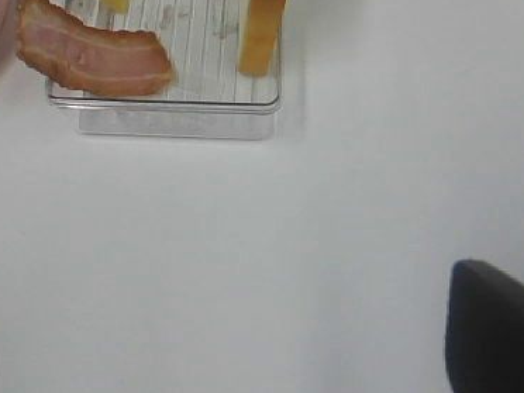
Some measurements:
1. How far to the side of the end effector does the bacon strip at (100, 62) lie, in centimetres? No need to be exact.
6 centimetres to the left, approximately.
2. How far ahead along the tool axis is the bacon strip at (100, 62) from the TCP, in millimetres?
Around 312 millimetres forward.
